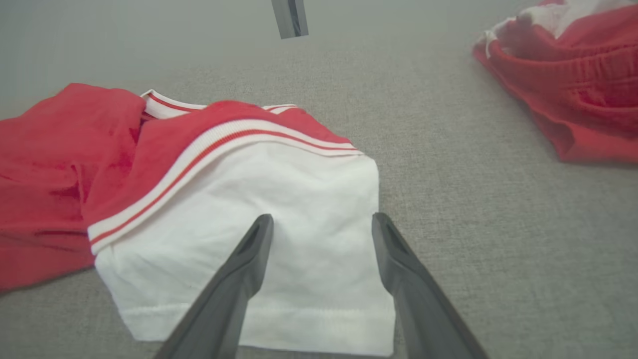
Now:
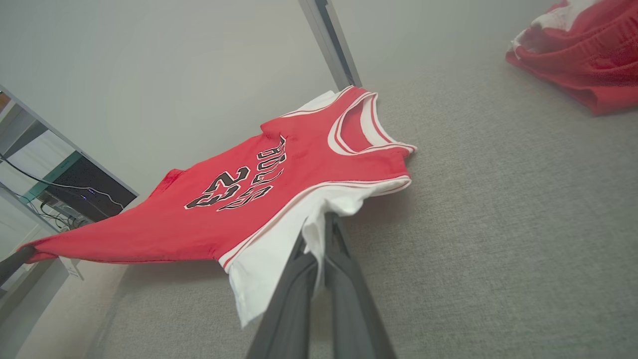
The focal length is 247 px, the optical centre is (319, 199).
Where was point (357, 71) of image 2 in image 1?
[306, 16]
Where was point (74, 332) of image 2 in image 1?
out of view
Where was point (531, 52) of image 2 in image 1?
[505, 52]
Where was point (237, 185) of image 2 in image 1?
hidden
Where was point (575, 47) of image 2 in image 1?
[570, 63]
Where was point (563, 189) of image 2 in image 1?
[509, 259]
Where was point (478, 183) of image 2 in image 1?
[407, 224]
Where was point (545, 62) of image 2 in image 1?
[520, 70]
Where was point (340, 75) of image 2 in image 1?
[285, 14]
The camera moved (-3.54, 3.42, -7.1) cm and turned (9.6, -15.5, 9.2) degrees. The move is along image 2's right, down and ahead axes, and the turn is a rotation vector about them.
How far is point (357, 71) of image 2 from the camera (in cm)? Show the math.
In image 1: (306, 16)
Lens distortion: small
With the camera's turn undone = (306, 16) rotated by (-9.6, 15.5, -9.2) degrees = (348, 71)
Disparity in x = 348 - 357 = -9 px, too small to triangulate
Estimated depth ~ 68.3 cm
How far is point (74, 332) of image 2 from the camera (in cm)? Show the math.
In image 1: out of view, so can't triangulate
Estimated depth ~ 30.6 cm
